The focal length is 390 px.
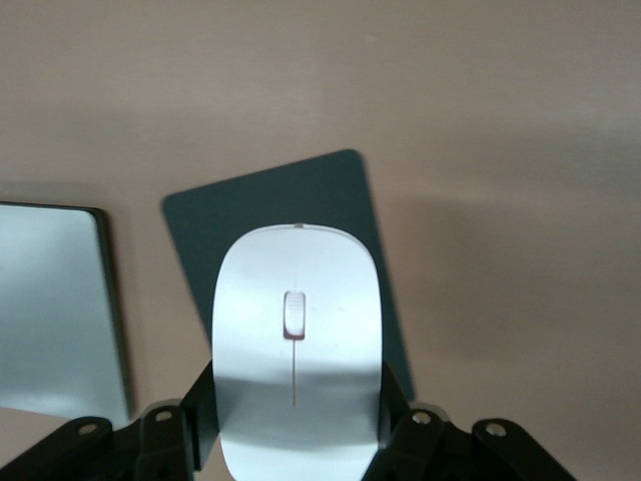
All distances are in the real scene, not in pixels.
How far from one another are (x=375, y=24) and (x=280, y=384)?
0.218 m

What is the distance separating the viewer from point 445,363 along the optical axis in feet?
0.965

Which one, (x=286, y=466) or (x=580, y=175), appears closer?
(x=286, y=466)

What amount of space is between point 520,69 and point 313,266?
0.643 feet

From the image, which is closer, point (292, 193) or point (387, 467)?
point (387, 467)

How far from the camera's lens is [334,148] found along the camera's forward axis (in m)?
0.264

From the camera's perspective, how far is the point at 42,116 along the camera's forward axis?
0.298 meters

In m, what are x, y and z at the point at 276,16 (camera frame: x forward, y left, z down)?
(0.247, 0.030, -0.146)

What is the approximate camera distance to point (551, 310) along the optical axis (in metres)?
0.267

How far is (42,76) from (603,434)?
1.630ft

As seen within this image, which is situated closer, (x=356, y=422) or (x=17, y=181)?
(x=356, y=422)

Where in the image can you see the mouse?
(296,342)

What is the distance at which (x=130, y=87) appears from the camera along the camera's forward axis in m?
0.278

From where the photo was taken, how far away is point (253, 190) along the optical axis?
0.282 metres

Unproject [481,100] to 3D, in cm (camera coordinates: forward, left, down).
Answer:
(23.9, -9.7, -8.9)

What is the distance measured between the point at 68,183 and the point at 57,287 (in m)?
0.090

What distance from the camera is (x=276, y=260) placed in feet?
0.406

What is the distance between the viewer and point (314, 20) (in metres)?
0.243
